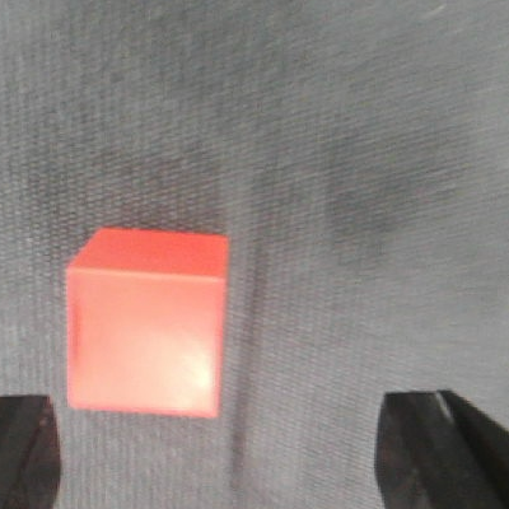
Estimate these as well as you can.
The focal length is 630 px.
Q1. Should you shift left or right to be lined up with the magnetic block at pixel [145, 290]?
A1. left

